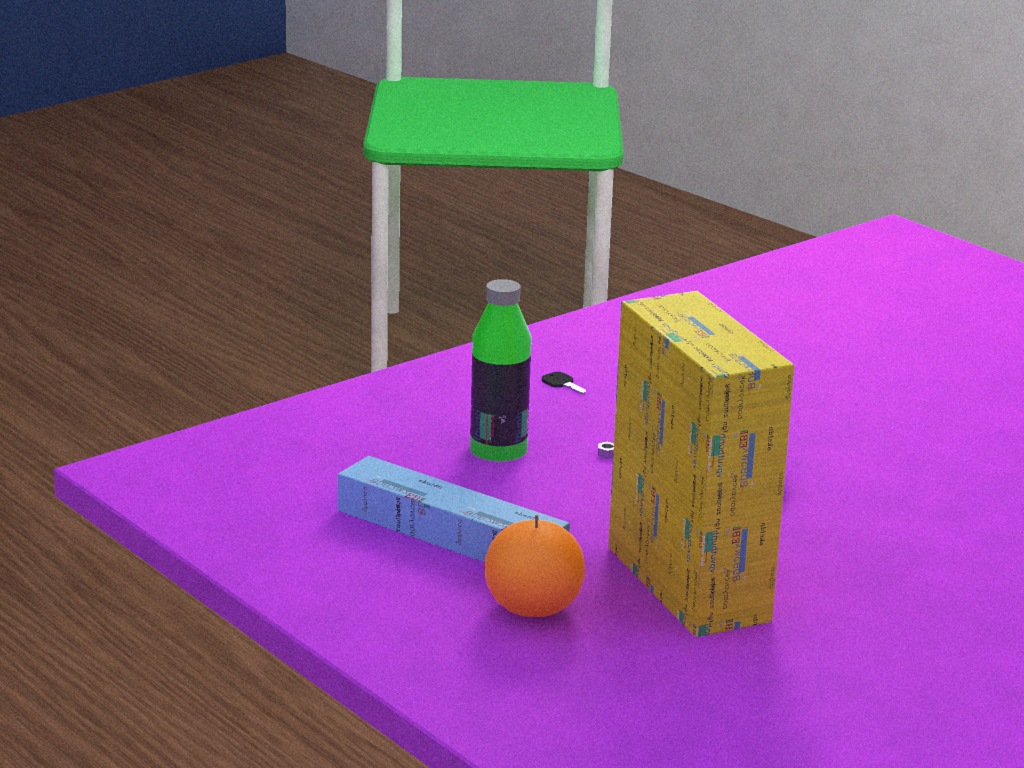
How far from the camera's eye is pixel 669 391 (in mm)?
1774

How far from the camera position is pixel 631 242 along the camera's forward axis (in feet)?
15.660

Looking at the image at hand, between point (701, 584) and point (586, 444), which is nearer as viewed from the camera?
point (701, 584)

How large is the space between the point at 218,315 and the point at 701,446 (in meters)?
2.717

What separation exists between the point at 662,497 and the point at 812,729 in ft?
0.764

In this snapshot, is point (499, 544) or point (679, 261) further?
point (679, 261)

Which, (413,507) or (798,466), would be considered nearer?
(413,507)

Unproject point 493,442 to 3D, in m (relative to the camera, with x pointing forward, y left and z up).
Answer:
(2.059, 0.017, -0.052)

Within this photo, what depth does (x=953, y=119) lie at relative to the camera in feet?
14.763

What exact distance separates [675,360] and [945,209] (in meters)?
2.931

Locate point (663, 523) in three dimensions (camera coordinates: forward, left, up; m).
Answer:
(1.817, -0.120, -0.110)

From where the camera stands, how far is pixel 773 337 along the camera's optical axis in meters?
2.344

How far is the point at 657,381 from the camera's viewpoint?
5.875 ft

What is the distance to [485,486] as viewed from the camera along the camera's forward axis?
2.021 metres

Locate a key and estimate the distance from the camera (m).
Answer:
(561,381), 2.222 m

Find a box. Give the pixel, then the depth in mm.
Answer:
(699,460), 1743 mm

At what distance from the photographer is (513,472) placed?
204.7cm

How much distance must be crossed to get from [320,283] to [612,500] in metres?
2.672

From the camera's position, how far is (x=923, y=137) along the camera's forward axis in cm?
456.4
